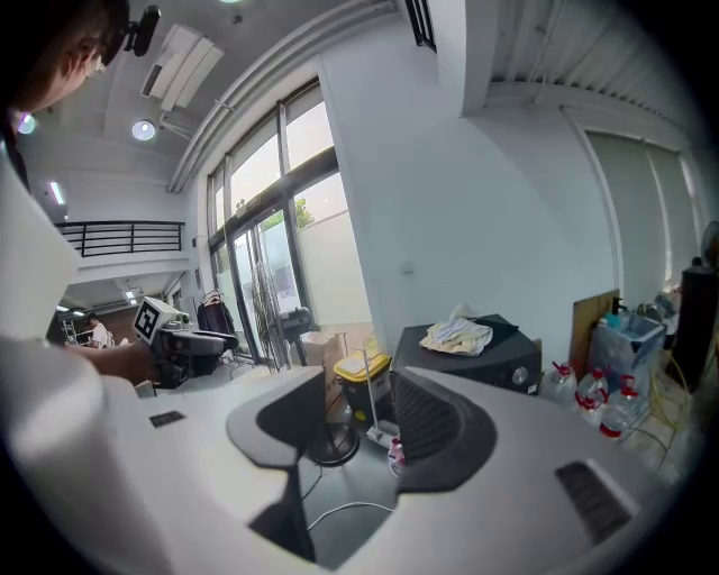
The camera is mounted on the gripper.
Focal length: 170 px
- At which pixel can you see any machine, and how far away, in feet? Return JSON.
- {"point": [483, 359], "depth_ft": 1.7}
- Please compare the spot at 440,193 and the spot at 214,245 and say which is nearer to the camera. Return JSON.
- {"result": "spot at 440,193"}
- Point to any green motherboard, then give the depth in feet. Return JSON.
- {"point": null, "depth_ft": null}
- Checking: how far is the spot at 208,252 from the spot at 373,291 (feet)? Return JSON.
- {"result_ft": 12.6}
